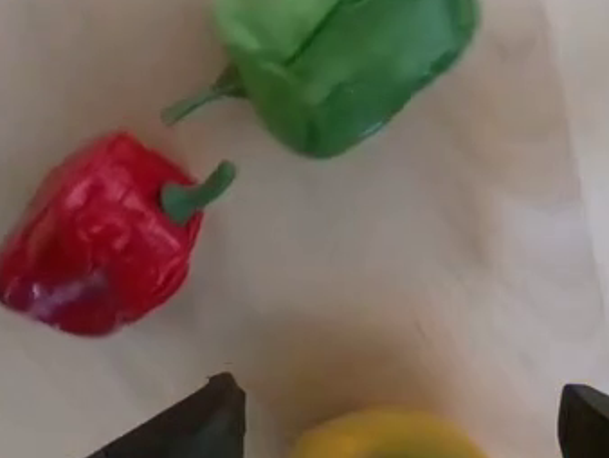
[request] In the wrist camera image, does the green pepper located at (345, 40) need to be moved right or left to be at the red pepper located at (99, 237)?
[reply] left
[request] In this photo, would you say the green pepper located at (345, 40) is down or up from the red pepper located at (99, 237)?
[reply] up
